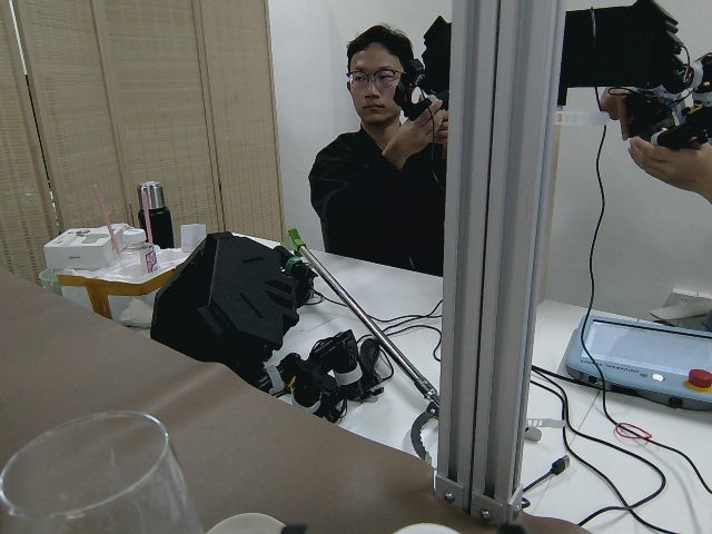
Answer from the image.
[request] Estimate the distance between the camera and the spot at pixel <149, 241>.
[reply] 3.5 ft
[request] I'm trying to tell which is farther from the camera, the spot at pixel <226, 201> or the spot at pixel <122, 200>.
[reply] the spot at pixel <226, 201>
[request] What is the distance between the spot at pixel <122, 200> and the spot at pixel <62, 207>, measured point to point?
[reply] 1.0 ft
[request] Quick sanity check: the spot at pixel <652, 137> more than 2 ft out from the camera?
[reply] yes
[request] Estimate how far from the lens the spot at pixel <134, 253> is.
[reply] 3.4 ft
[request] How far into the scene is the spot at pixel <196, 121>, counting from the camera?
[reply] 7.0 ft
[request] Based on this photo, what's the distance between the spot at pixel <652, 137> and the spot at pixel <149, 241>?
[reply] 3.4 ft
